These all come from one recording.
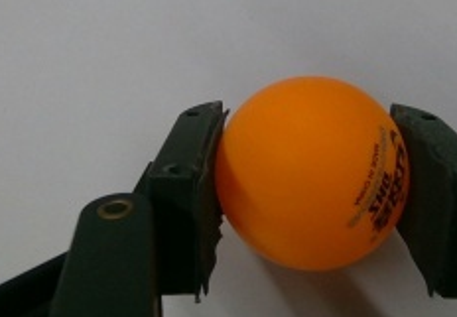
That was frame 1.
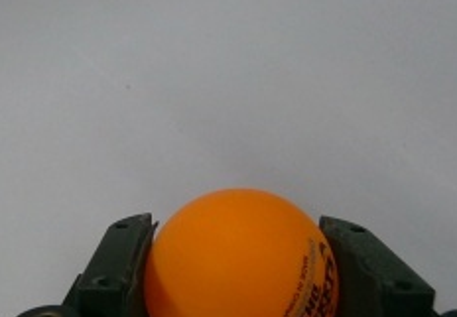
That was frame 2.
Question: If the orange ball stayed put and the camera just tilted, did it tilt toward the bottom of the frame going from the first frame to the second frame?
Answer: No

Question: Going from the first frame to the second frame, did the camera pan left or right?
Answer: Right

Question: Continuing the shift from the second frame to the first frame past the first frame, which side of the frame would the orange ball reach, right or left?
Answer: Right

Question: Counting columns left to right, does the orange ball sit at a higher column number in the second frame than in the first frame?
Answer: No

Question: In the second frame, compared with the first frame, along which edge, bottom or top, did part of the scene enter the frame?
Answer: Top

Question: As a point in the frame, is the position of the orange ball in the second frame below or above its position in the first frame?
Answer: Below

